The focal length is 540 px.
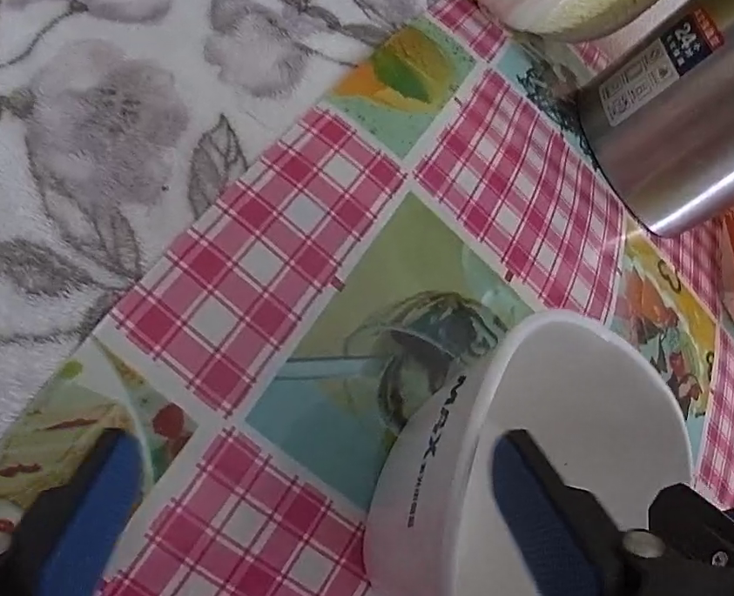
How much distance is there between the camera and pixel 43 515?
0.071 metres

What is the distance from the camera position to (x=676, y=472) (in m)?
0.159

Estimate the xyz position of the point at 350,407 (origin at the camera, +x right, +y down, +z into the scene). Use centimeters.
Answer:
(-0.5, 3.6, 17.3)

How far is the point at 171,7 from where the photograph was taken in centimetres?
19.4

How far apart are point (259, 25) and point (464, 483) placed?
203 mm

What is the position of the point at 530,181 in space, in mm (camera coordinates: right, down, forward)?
(84, -58, 258)

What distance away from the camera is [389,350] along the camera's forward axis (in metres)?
0.188

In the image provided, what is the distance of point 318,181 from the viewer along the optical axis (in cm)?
19.7

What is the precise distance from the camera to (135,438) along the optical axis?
0.449ft

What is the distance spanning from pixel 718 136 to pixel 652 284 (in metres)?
0.100

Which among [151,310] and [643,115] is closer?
[151,310]

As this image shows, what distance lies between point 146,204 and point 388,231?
0.091 meters

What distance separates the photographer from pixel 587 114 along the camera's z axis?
0.318 meters

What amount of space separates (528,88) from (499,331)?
0.558 ft

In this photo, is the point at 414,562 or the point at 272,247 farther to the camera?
the point at 272,247

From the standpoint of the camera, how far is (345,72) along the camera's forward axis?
226 millimetres

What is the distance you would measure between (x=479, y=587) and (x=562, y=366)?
0.086 m

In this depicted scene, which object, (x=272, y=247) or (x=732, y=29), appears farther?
(x=732, y=29)

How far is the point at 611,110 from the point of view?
30.0 cm

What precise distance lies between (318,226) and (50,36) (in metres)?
0.131

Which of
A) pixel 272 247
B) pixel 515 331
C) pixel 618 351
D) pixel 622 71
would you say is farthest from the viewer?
pixel 622 71

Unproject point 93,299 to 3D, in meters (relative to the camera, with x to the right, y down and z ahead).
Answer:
(-0.081, 0.001, 0.144)

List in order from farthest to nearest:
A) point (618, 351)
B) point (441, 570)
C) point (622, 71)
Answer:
point (622, 71) > point (618, 351) > point (441, 570)
